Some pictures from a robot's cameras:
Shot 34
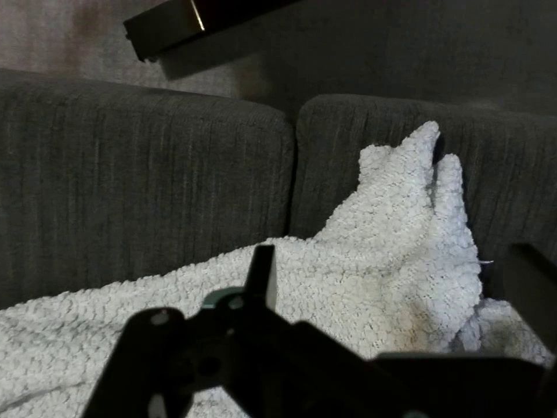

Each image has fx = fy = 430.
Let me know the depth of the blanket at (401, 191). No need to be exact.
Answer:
43 centimeters
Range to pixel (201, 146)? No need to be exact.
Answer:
48 centimeters
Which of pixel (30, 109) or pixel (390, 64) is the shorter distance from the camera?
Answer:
pixel (30, 109)
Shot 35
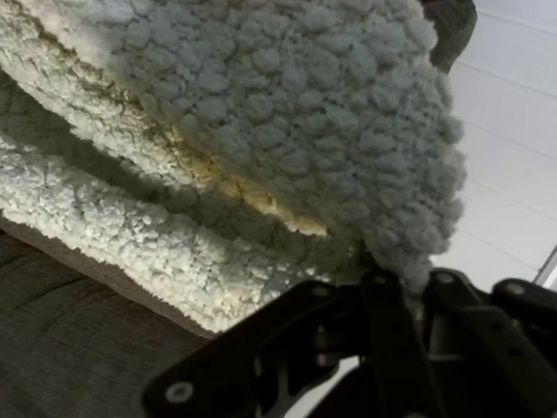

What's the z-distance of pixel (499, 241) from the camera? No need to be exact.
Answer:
71 centimeters
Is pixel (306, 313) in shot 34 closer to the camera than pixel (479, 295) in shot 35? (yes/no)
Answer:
no
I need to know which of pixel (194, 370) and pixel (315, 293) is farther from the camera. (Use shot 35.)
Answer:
pixel (315, 293)
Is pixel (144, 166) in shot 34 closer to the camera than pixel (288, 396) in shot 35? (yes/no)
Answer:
no
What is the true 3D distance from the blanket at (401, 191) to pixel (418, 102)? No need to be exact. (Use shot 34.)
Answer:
16 centimeters
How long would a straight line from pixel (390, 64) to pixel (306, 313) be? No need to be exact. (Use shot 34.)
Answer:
64 centimeters
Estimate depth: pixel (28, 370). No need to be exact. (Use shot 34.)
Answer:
44 centimeters
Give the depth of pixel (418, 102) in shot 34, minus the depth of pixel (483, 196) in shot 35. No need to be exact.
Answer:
-18 centimeters
